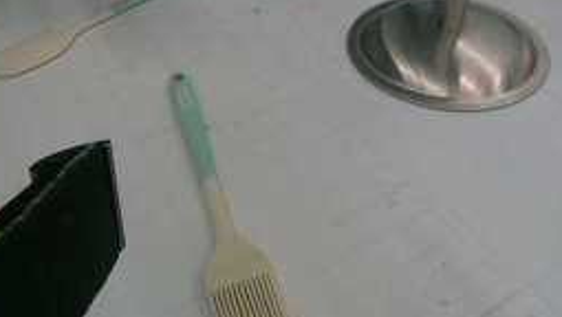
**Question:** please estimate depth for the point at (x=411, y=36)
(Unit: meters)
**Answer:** The camera is 0.356 meters from the point at (x=411, y=36).

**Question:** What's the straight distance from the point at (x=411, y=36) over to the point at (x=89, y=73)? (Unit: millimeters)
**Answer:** Roughly 242 millimeters in a straight line.

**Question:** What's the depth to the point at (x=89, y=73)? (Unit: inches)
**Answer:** Maybe 14.1 inches.

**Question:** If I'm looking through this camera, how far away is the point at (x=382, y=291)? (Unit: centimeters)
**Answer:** That's 22.7 centimeters.

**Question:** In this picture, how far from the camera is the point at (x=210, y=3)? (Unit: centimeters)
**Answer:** Roughly 41.8 centimeters from the viewpoint.

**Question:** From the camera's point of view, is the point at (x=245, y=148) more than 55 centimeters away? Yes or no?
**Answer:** no

